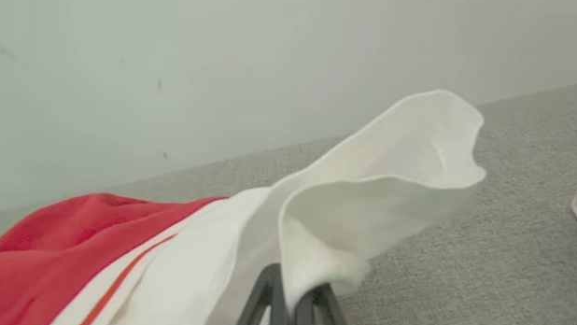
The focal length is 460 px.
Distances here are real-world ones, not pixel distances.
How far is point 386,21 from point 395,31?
1.7 centimetres

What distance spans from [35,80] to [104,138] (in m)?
0.10

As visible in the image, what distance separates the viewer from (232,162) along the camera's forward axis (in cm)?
34.7

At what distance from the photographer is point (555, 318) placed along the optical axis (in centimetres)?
15.9

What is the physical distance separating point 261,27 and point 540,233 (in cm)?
42.6

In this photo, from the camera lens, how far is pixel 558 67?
1.954 feet

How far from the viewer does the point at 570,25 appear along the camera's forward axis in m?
0.57

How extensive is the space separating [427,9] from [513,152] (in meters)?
0.33

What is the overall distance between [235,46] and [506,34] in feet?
1.05

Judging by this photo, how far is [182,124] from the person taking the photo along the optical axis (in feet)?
1.98

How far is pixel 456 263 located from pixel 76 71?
1.691 feet

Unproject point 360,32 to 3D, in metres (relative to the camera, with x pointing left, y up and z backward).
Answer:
(-0.082, 0.148, -0.566)

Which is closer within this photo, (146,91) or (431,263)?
(431,263)

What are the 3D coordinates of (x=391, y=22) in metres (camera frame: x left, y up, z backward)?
(-0.117, 0.157, -0.563)

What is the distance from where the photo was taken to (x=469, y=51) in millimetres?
582

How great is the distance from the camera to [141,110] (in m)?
0.59

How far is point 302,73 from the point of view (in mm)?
584

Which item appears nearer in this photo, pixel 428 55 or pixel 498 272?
pixel 498 272

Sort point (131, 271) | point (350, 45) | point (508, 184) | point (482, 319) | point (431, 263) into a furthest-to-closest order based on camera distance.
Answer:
point (350, 45)
point (508, 184)
point (431, 263)
point (482, 319)
point (131, 271)

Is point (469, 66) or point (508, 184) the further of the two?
point (469, 66)

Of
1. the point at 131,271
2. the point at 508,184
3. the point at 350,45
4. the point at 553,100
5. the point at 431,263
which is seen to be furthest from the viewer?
the point at 350,45

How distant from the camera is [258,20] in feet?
1.82

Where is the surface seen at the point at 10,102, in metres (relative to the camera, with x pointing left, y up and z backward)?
(0.337, 0.071, -0.578)
